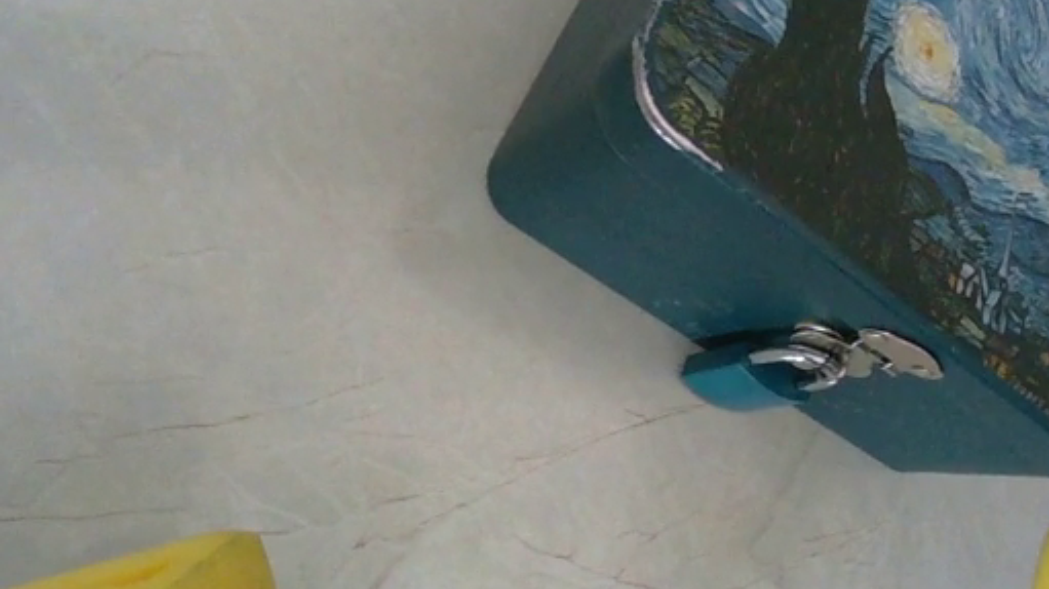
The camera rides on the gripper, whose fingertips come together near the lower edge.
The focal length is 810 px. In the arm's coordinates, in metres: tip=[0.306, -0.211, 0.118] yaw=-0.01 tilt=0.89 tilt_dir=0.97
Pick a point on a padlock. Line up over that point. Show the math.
Padlock: pixel (770, 368)
Going straight down, the gripper lands at: (389, 528)
Offset right in the image ≈ 0.082 m
Offset up in the image ≈ 0.037 m
Image right, in the arm's axes = (cos(yaw), sin(yaw)) = (cos(-0.01), sin(-0.01)) = (1.000, -0.010)
Image up, in the arm's axes = (-sin(yaw), cos(yaw)) = (0.010, 1.000)
Move = offset right · image right + offset up · image up = 0.082 · (1.000, -0.010) + 0.037 · (0.010, 1.000) = (0.082, 0.036) m
Target = tip + move = (0.306, -0.211) + (0.082, 0.036) = (0.388, -0.175) m
Distance to move = √(0.082² + 0.036²) = 0.090 m
Lined up to begin with (within 0.02 m)? 0.090 ≥ 0.02, so no
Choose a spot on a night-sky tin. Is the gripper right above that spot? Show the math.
Night-sky tin: pixel (935, 120)
Going straight down, the gripper lands at: (389, 528)
Offset right in the image ≈ 0.088 m
Offset up in the image ≈ 0.086 m
Image right, in the arm's axes = (cos(yaw), sin(yaw)) = (cos(-0.01), sin(-0.01)) = (1.000, -0.010)
Image up, in the arm's axes = (-sin(yaw), cos(yaw)) = (0.010, 1.000)
Move = offset right · image right + offset up · image up = 0.088 · (1.000, -0.010) + 0.086 · (0.010, 1.000) = (0.089, 0.085) m
Target = tip + move = (0.306, -0.211) + (0.089, 0.085) = (0.395, -0.126) m
Distance to move = √(0.089² + 0.085²) = 0.123 m
Lined up (within 0.02 m)? 0.123 ≥ 0.02, so no
